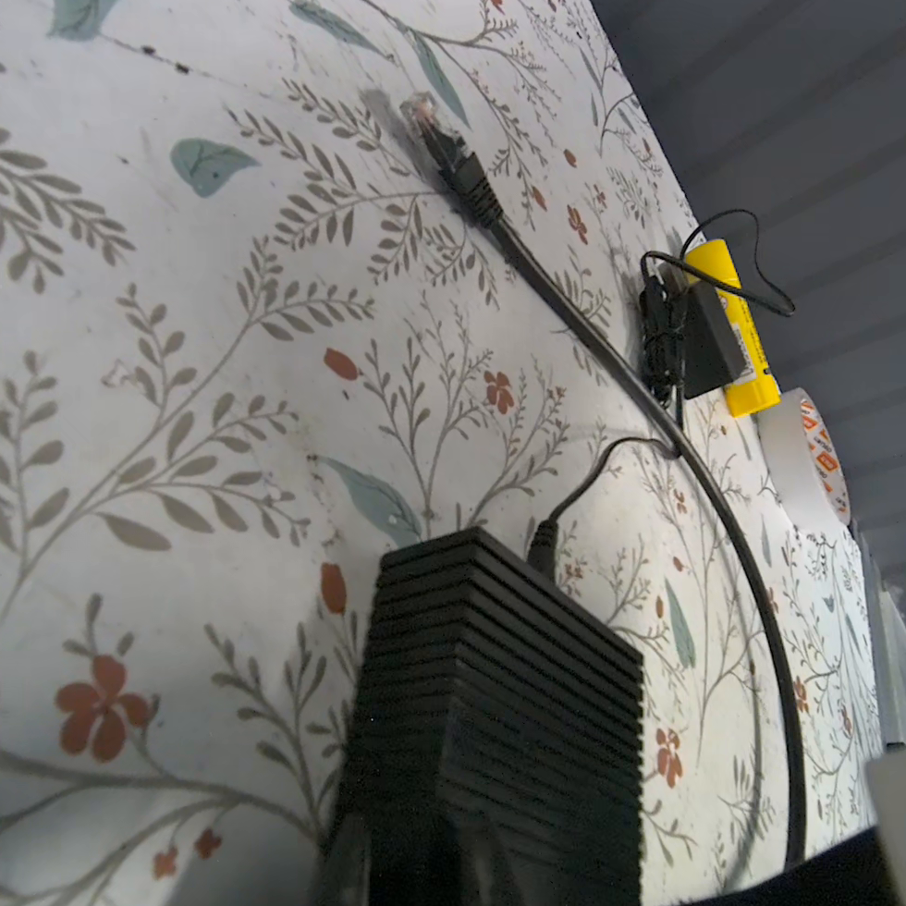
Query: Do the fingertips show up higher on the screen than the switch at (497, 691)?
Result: no
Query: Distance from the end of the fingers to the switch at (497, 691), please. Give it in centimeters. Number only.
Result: 3.0
